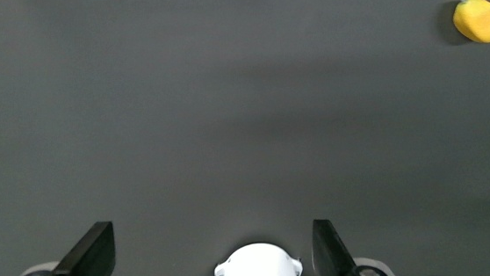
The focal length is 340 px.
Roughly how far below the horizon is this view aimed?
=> 63°.
